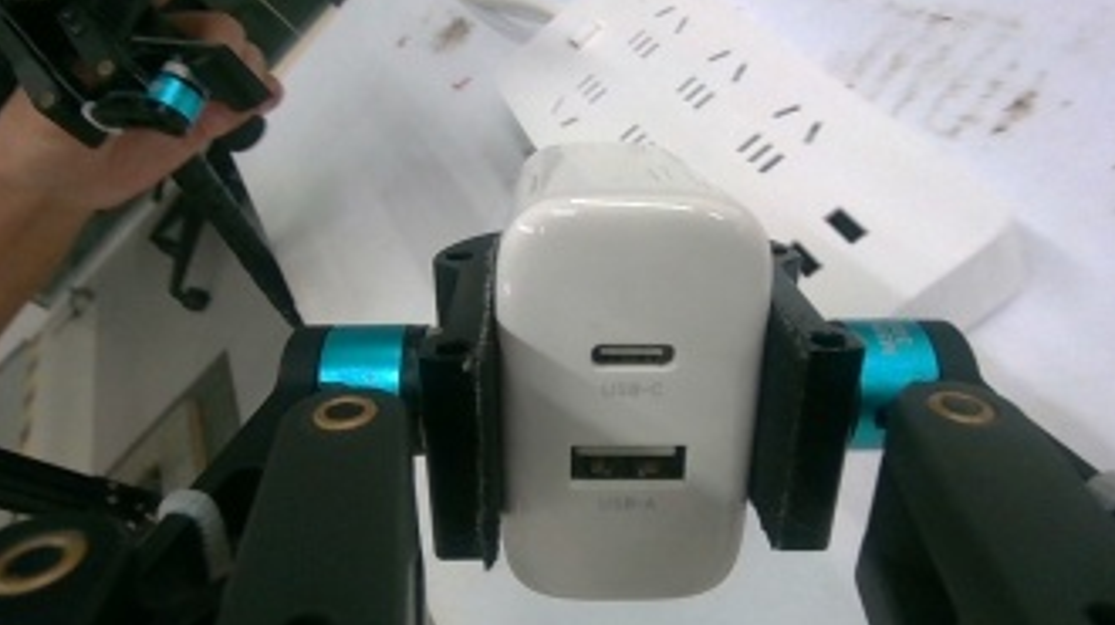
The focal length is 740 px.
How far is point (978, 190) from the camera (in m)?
0.176
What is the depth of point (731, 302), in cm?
8.9
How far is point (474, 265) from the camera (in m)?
0.107
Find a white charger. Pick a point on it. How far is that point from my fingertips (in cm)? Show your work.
Where the fingertips would meet: pixel (608, 376), depth ≈ 11.2 cm
White charger: pixel (630, 386), depth ≈ 9.2 cm
Forward = object depth − fingertip depth = 9.2 − 11.2 = -2.0 cm
Right of the fingertips ≈ 0.1 cm
Down from the fingertips ≈ 0.0 cm
Distance = √(forward² + right² + down²) = √((-2.0)² + 0.1² + 0.0²) = 2.0 cm
